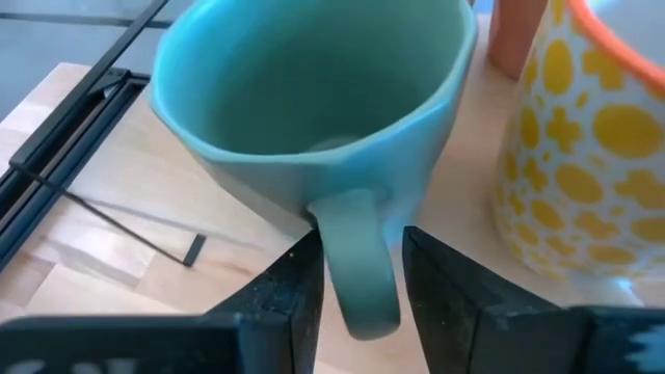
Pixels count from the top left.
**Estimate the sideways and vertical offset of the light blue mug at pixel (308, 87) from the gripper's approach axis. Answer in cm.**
2.1 cm to the left and 4.5 cm up

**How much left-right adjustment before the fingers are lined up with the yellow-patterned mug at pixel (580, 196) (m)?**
0.053 m to the right

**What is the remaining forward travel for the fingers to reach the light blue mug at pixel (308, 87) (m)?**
About 0.059 m

